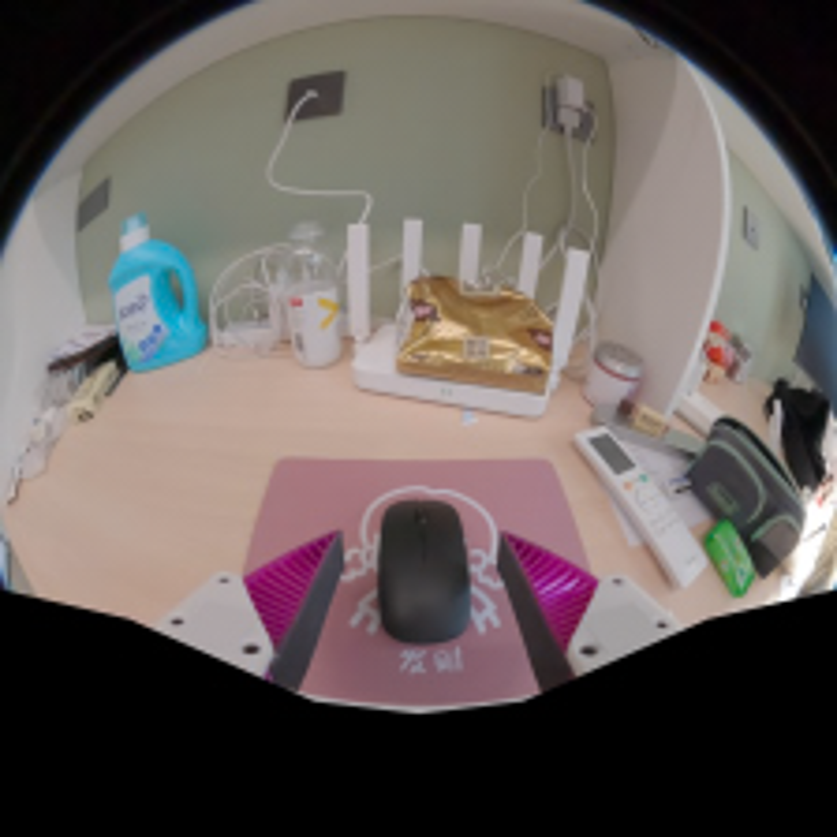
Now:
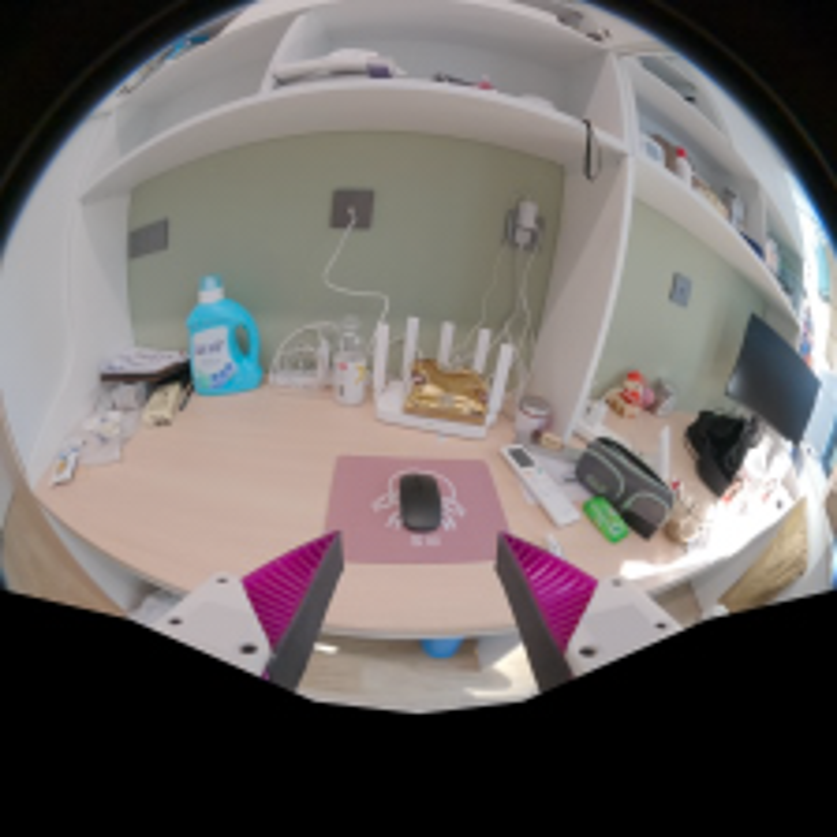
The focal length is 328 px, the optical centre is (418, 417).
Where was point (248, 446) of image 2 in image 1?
[157, 445]
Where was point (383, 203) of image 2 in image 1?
[358, 83]
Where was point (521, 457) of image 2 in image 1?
[611, 453]
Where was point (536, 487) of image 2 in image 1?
[642, 512]
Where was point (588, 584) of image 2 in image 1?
on the gripper
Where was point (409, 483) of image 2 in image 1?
[401, 525]
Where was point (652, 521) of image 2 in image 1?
[778, 554]
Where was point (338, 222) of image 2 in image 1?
[295, 114]
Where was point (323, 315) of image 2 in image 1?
[281, 239]
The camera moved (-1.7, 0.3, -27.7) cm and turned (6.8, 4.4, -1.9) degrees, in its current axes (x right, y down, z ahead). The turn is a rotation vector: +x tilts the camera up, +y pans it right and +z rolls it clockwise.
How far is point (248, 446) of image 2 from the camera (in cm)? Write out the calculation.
Match in image 1: (157, 445)
Lens distortion: too large to triangulate
Depth by eye ~ 53.3 cm
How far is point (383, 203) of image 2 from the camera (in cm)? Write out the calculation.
Match in image 1: (358, 83)
Lens distortion: too large to triangulate
Depth by eye ~ 58.2 cm
